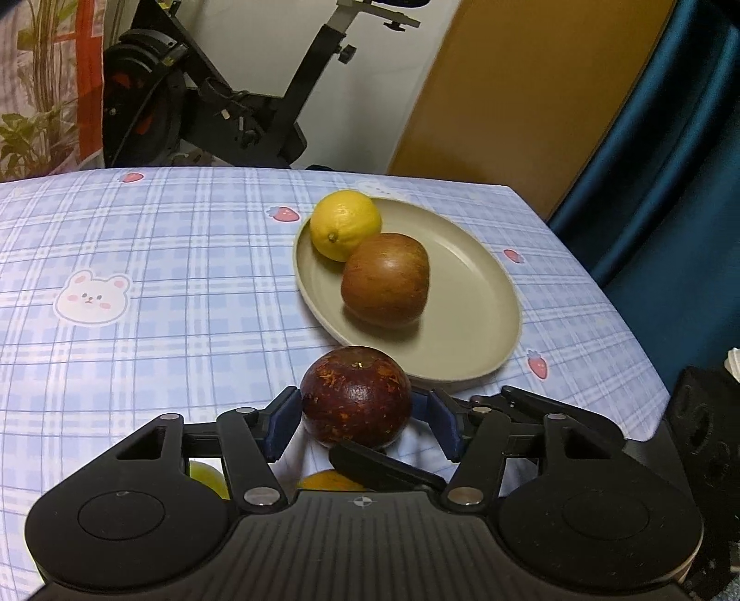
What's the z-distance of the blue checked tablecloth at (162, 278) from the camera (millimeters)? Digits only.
217
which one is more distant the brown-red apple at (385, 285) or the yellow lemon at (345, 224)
yellow lemon
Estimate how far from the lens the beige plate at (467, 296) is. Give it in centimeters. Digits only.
29.3
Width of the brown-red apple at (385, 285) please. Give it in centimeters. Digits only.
5.5
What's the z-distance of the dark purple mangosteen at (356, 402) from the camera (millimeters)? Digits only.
140
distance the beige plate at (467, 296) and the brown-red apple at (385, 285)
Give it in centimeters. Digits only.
11.9
